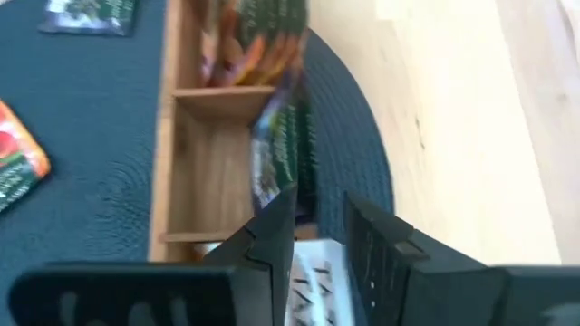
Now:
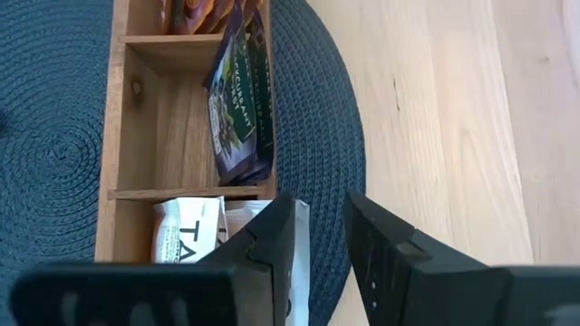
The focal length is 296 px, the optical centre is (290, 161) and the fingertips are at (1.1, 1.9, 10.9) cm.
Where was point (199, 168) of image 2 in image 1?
[236, 208]
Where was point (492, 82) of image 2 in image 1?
[513, 118]
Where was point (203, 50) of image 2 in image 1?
[245, 100]
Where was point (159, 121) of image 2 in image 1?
[198, 164]
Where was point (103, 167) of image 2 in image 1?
[155, 212]
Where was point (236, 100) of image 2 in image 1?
[280, 154]
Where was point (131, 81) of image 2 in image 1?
[177, 130]
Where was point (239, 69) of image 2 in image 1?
[286, 125]
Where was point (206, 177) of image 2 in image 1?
[243, 217]
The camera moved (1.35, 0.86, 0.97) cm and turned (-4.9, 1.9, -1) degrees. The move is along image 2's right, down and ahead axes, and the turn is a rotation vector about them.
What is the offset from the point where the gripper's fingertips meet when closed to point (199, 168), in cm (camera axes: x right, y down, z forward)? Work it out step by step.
Same point in image 1: (236, 208)
Lens distortion: small
Corrected for the turn = (236, 208) rotated by (4.9, -1.9, 1) degrees = (226, 182)
Parallax in x = 226 - 199 = 27 px
Pixels from centre = 226 - 290 = -64 px
Depth = (focal length * move right - pixels from centre * move ahead) / parallax = (296 * 1.35 - (-64) * 0.97) / 27 = (399.6 - (-62.08)) / 27 = 461.68 / 27 = 17.1 cm
Right of the camera = (x - centre x) * depth / focal length = (199 - 290) * 17.1 / 296 = -5.3 cm
Down from the camera = (y - centre y) * depth / focal length = (168 - 161) * 17.1 / 296 = 0.4 cm
Offset = (right, down, depth) - fingertips = (-5.3, 0.4, 17.1) - (1.1, 1.9, 10.9) = (-6.4, -1.5, 6.2) cm
Would closing now pinch that exact spot? no
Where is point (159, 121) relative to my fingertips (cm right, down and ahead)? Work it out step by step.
Same point in image 1: (198, 164)
Lens distortion: small
Corrected for the turn = (198, 164) rotated by (4.9, -1.9, 1) degrees = (187, 137)
Parallax in x = 187 - 159 = 28 px
Pixels from centre = 187 - 290 = -103 px
Depth = (focal length * move right - pixels from centre * move ahead) / parallax = (296 * 1.35 - (-103) * 0.97) / 28 = (399.6 - (-99.91)) / 28 = 499.51 / 28 = 17.8 cm
Right of the camera = (x - centre x) * depth / focal length = (159 - 290) * 17.8 / 296 = -7.9 cm
Down from the camera = (y - centre y) * depth / focal length = (121 - 161) * 17.8 / 296 = -2.4 cm
Offset = (right, down, depth) - fingertips = (-7.9, -2.4, 17.8) - (1.1, 1.9, 10.9) = (-9.0, -4.3, 6.9) cm
Would closing now pinch that exact spot? no
